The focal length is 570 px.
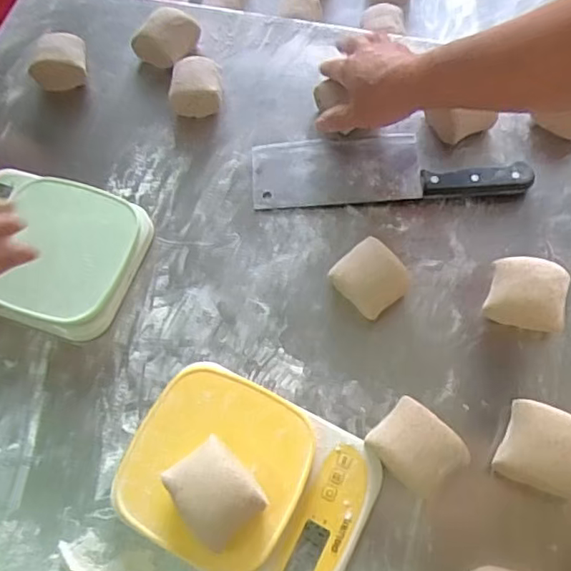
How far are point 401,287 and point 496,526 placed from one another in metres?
0.214

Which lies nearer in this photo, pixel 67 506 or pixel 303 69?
pixel 67 506

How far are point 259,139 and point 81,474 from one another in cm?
38.3

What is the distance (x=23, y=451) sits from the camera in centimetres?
50.1

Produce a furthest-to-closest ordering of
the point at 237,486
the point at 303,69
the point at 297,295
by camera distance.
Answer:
1. the point at 303,69
2. the point at 297,295
3. the point at 237,486

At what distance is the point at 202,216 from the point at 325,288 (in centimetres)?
15.3

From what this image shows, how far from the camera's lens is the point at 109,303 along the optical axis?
1.770ft

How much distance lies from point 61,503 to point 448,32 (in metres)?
0.759

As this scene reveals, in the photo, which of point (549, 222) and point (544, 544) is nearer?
point (544, 544)

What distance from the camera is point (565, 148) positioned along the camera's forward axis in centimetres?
61.0

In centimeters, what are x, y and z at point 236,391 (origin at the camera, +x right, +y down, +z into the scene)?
(-4.2, 9.1, 48.7)

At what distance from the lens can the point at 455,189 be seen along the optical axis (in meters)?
0.579

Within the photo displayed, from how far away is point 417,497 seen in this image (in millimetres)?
464

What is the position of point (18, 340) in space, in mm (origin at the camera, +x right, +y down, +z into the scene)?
(-258, 53, 547)

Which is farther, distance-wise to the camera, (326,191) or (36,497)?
(326,191)

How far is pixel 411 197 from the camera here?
23.09 inches

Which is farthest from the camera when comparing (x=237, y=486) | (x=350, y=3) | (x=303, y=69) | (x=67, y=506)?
(x=350, y=3)

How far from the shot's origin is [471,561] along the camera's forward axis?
1.499ft

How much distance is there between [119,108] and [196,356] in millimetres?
330

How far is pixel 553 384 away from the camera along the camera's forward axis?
50.7cm

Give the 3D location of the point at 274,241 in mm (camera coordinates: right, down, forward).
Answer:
(-11, -45, 577)

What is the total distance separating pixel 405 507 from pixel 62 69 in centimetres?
58.6

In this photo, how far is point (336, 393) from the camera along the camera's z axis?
0.510m
